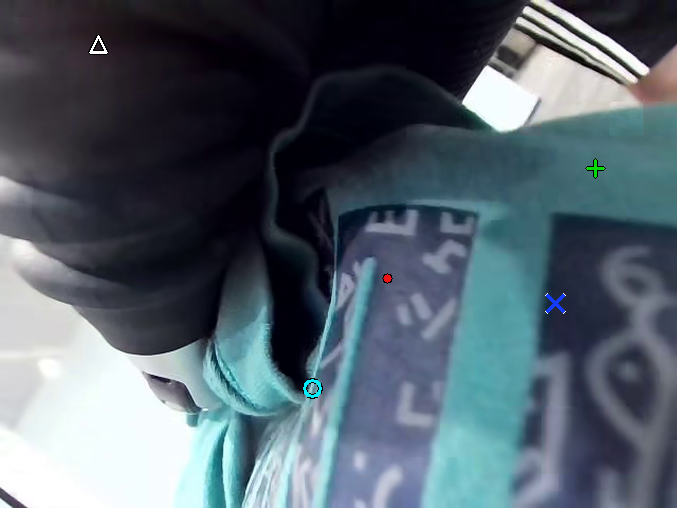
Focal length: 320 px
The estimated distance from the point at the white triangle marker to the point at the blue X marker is 54 mm.
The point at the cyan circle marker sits 51 mm from the camera.
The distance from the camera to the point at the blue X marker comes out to 33 mm.
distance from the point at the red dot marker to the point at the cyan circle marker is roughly 22 mm
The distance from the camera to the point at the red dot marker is 44 mm.
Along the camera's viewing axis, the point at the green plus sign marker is 35 mm out.
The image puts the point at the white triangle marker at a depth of 33 mm.
